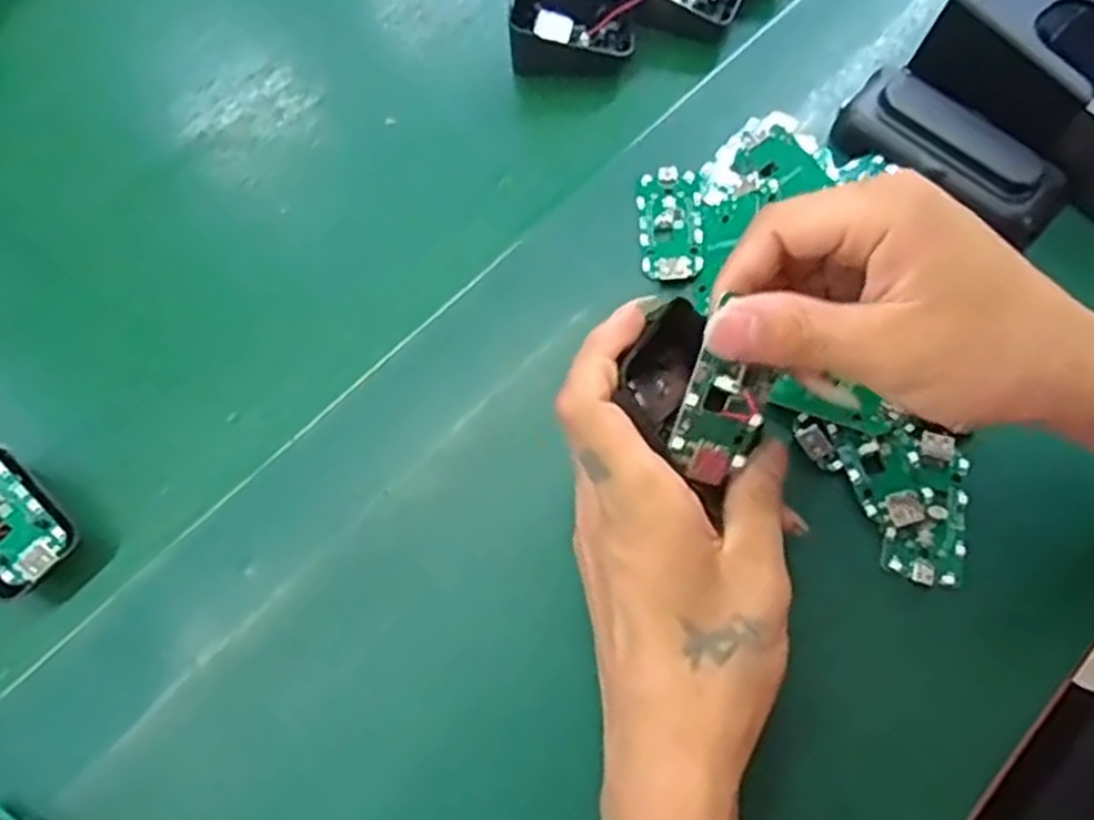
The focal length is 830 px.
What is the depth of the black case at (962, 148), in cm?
40.5
